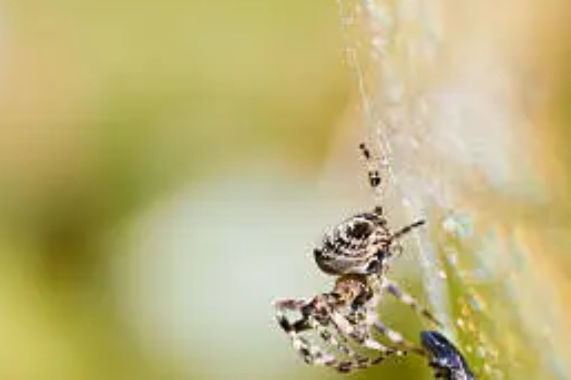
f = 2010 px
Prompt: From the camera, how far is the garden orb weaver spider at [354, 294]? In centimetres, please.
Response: 16.8 centimetres

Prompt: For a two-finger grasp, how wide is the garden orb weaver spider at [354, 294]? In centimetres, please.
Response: 1.4 centimetres

